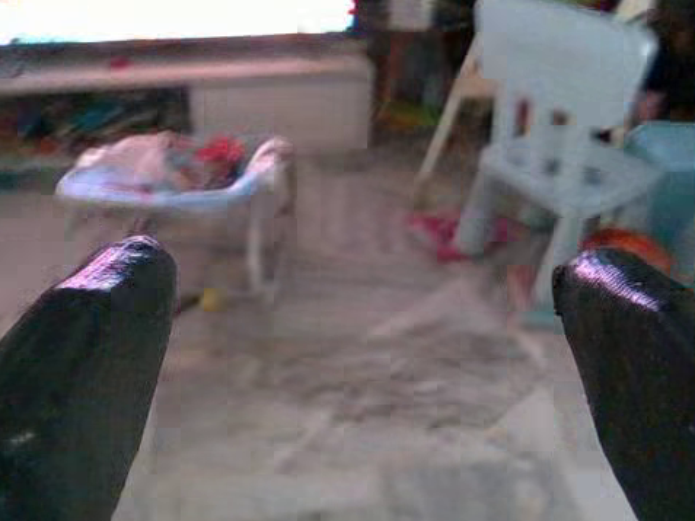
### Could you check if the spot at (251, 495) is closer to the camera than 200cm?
Yes.

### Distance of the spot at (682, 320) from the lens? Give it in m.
0.075m.

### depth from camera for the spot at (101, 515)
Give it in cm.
7.3cm.

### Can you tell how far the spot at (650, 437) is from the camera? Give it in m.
0.077m.

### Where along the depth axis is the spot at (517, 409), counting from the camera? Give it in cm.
113.1cm.

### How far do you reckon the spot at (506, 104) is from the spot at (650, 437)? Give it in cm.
127.9cm.

